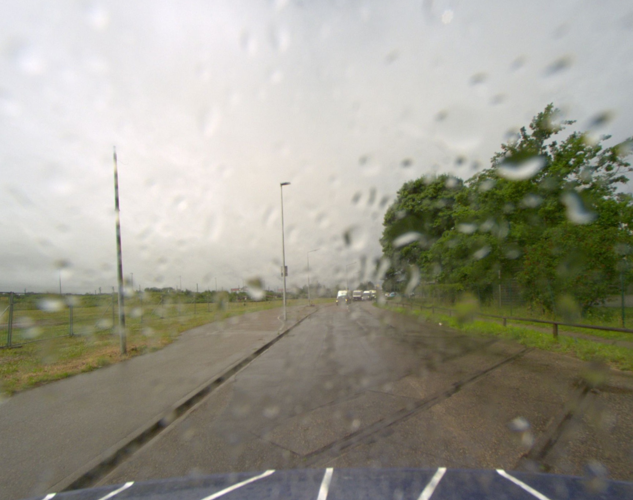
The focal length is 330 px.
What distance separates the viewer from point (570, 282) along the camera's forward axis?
1320cm

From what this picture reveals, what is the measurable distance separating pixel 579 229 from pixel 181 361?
15.4 m

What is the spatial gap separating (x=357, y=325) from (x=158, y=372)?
35.2 feet

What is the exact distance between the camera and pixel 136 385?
6156mm

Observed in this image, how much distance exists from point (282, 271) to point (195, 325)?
6129 millimetres

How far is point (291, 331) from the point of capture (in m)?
15.3

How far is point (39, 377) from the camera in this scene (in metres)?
6.93

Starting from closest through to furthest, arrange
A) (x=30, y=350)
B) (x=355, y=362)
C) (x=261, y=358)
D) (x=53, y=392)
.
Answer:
1. (x=53, y=392)
2. (x=355, y=362)
3. (x=261, y=358)
4. (x=30, y=350)

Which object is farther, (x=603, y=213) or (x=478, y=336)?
(x=603, y=213)

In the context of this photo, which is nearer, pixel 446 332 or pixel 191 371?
pixel 191 371

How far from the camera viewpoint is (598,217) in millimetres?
15132

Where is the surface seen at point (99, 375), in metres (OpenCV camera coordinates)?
(-4.77, 2.78, 7.22)

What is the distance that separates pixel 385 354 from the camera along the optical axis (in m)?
8.71

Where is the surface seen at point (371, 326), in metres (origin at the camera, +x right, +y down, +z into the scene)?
(2.66, 3.67, 15.53)

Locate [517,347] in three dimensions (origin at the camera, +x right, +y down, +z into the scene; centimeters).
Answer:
(558, 268, 869)

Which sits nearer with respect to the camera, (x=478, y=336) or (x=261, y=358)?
(x=261, y=358)

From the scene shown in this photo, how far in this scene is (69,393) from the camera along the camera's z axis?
5.86 meters

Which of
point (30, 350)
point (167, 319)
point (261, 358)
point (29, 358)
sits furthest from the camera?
point (167, 319)

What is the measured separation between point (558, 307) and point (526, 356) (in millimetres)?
7184

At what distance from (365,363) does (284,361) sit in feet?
6.79

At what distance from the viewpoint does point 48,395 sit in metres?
5.80

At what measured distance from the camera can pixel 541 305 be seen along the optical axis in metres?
13.1

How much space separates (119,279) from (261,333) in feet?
23.3
